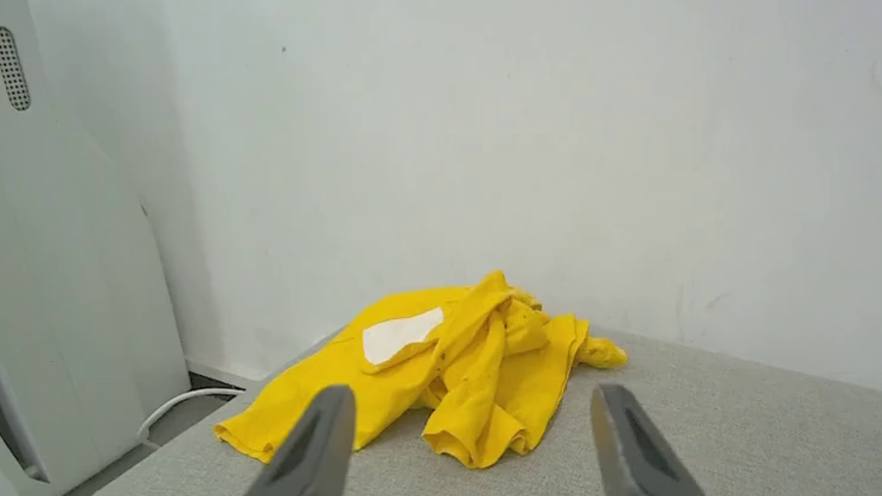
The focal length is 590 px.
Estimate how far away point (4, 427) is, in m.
0.748
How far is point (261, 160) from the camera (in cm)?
81.9
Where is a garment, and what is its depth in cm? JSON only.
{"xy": [457, 351], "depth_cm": 38.0}
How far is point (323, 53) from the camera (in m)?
0.708
